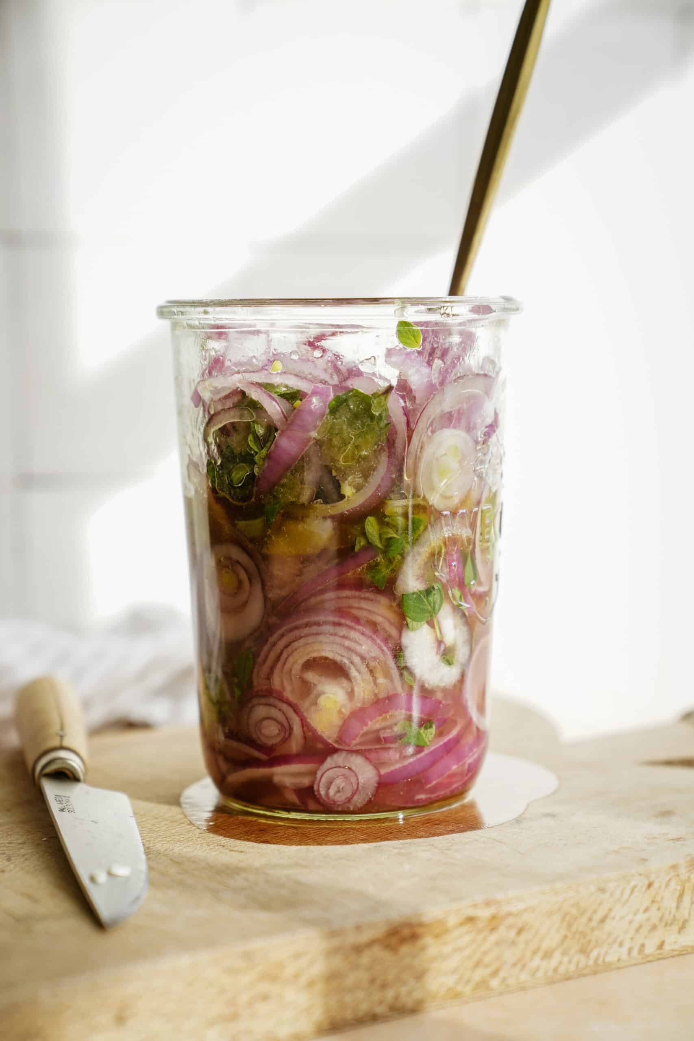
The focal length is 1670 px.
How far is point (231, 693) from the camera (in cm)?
50.0
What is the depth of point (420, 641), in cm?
48.6
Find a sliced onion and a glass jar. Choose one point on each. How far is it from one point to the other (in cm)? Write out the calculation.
Sliced onion: at (327, 666), depth ≈ 48.0 cm
Glass jar: at (341, 547), depth ≈ 47.5 cm
Gap in the image plane ≈ 3.5 cm
Depth gap = 48.0 − 47.5 = 0.5 cm
Total distance = √(gap in the image plane² + depth gap²) = √(3.5² + 0.5²) = 3.5 cm
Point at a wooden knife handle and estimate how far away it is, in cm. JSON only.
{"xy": [51, 729], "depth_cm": 54.2}
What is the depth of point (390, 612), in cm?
48.1
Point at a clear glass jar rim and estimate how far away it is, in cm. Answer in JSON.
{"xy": [344, 306], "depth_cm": 46.4}
